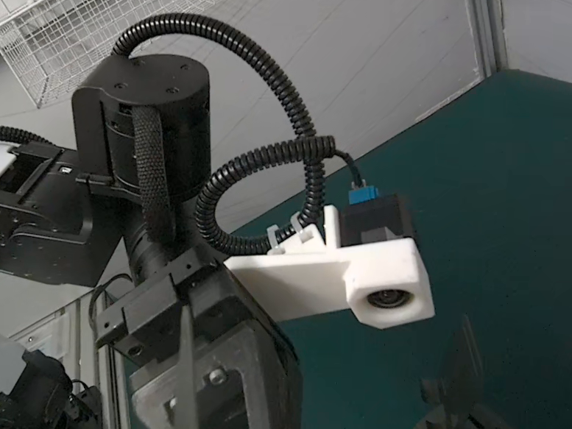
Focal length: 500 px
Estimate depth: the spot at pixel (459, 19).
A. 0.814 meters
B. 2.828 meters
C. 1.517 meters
A.

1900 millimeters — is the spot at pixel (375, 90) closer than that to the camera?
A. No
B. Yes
B.

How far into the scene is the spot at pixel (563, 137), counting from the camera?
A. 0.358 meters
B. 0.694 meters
B.

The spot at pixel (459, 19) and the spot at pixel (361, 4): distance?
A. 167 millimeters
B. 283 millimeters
A.

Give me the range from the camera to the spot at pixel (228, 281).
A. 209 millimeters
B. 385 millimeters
A.

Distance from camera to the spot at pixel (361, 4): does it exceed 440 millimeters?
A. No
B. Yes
B.

